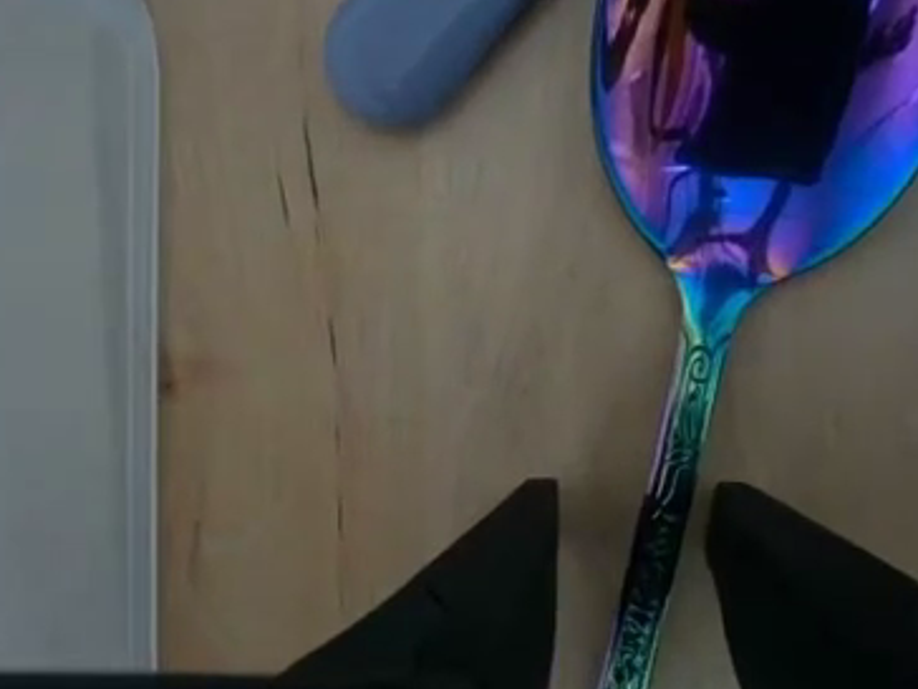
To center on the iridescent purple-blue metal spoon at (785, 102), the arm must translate right.
